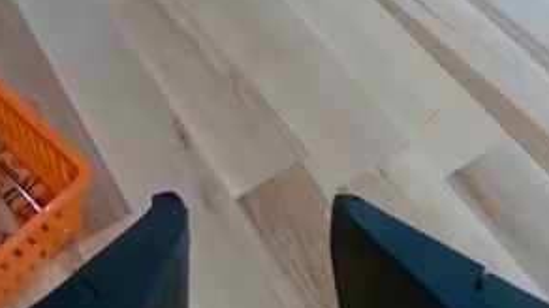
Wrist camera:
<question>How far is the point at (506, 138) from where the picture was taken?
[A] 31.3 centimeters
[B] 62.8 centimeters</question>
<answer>[A] 31.3 centimeters</answer>
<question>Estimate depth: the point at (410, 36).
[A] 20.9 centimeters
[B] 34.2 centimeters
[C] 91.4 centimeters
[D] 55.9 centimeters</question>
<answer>[B] 34.2 centimeters</answer>
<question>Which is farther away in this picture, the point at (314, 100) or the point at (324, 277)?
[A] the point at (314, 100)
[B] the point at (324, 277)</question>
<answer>[A] the point at (314, 100)</answer>
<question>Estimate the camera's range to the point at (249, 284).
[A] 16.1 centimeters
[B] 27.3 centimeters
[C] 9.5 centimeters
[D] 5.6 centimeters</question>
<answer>[B] 27.3 centimeters</answer>
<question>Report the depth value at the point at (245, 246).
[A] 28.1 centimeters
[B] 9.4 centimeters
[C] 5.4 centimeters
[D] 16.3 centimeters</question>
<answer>[A] 28.1 centimeters</answer>
